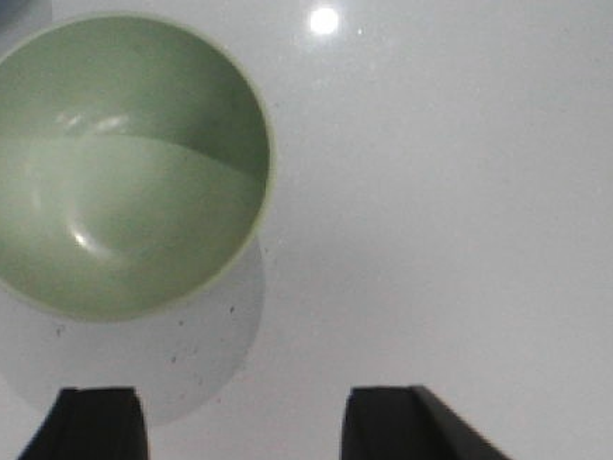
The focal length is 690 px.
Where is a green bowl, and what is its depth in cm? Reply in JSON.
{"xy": [111, 161], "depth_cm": 33.3}
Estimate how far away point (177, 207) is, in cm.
32.9
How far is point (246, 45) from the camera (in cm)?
35.5
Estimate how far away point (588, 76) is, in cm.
34.4
